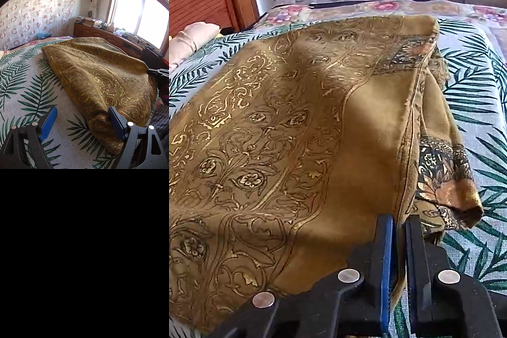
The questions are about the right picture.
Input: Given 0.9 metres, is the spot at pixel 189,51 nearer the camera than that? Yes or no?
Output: yes
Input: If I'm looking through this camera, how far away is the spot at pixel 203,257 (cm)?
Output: approximately 16.3 centimetres
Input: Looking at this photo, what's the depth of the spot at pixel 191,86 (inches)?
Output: approximately 15.4 inches
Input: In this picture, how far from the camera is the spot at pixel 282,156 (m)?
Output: approximately 0.215 metres
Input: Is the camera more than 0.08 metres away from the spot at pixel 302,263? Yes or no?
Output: yes
